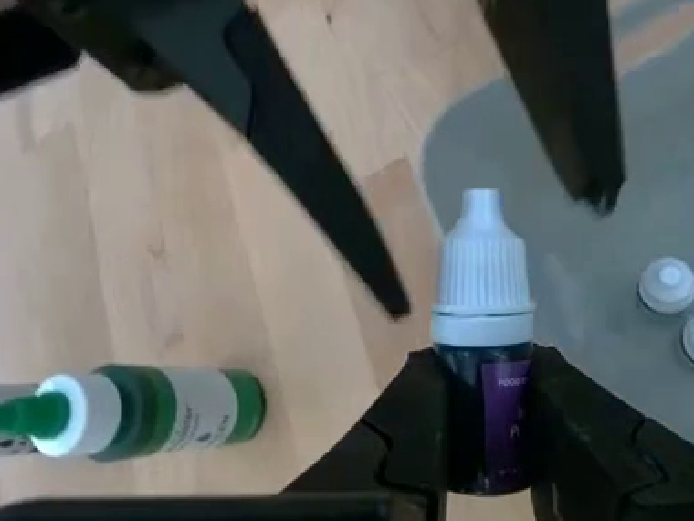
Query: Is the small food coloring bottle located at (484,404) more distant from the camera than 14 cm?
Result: No
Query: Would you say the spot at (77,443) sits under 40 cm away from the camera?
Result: Yes
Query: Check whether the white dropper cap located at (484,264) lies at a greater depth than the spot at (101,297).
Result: No
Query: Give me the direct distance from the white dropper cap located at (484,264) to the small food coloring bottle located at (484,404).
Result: Approximately 2.2 cm
